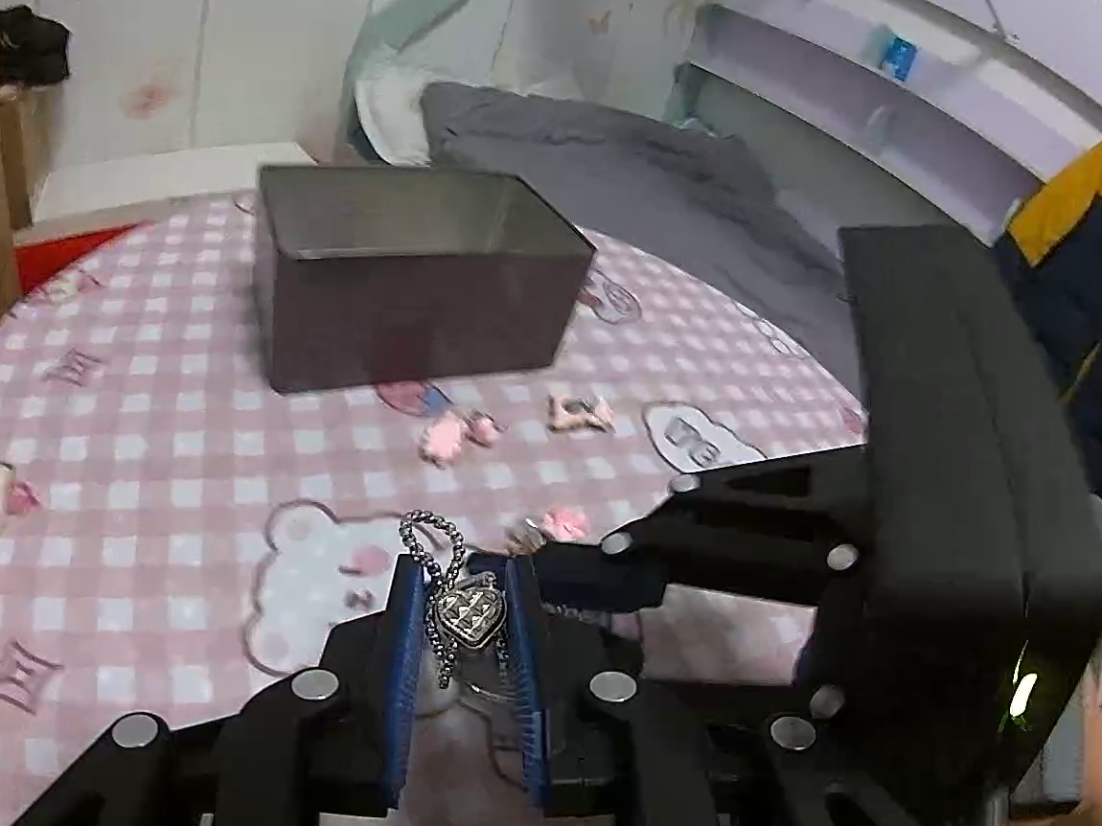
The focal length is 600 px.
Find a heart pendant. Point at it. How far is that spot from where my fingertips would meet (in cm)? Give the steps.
Where the fingertips would meet: at (464, 580), depth ~ 13.1 cm
Heart pendant: at (469, 615), depth ~ 11.9 cm
Forward = object depth - fingertip depth = 11.9 - 13.1 = -1.2 cm
Right of the fingertips ~ 0.1 cm
Down from the fingertips ~ 0.5 cm
Distance = sqrt(forward**2 + right**2 + down**2) = sqrt((-1.2)**2 + 0.1**2 + 0.5**2) = 1.3 cm
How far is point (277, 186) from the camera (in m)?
0.262
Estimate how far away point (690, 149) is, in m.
1.394
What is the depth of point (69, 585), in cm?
15.6
